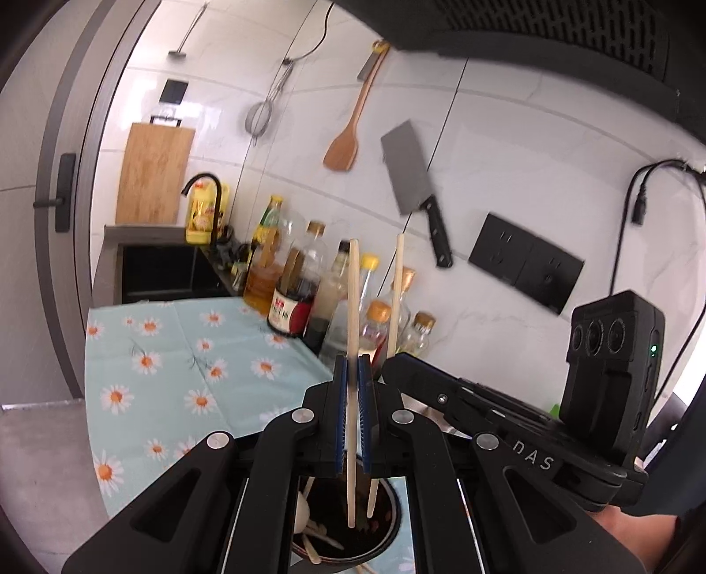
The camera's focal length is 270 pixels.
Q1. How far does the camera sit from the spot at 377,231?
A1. 20.7 inches

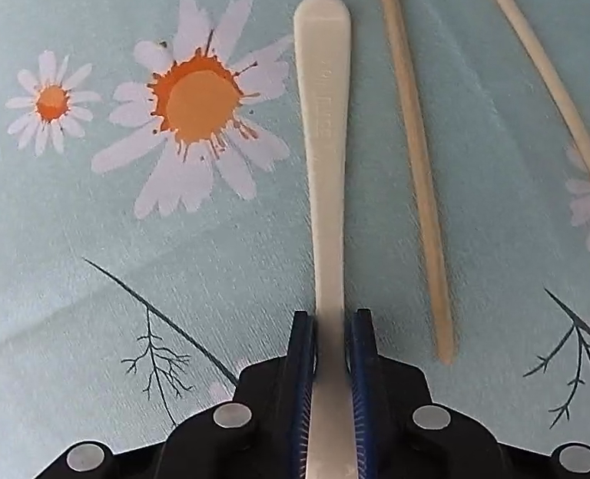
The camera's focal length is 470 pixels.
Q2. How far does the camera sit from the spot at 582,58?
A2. 4.8 inches

